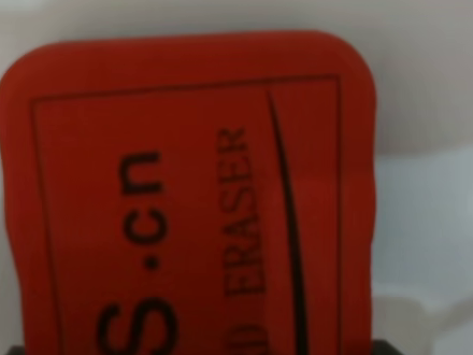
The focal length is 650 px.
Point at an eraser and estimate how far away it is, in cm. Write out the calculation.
Location: (185, 242)
Edge pixels: (13, 251), (370, 251)
Apparent size = 370 − 13 = 357 px
True size ≈ 5.1 cm
Depth = focal length × true size ÷ apparent size = 650 × 5.1 ÷ 357 = 9.3 cm
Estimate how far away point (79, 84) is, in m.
0.088
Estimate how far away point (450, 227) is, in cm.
13.2
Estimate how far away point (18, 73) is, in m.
0.088
